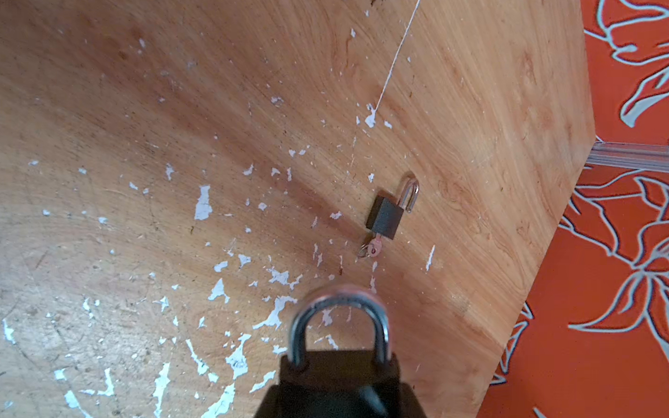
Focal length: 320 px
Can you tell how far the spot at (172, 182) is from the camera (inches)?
around 6.8 inches

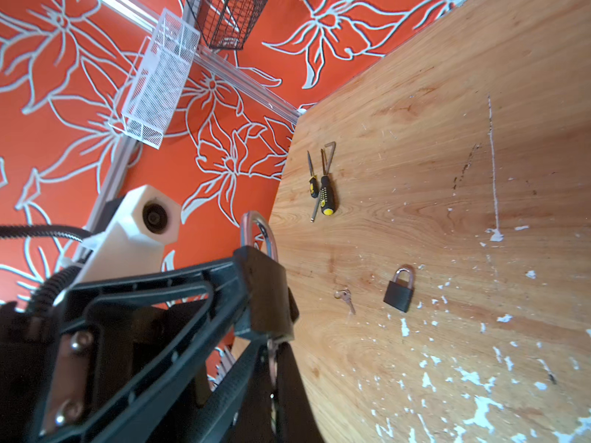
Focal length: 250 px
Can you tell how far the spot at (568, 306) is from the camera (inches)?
around 8.9 inches

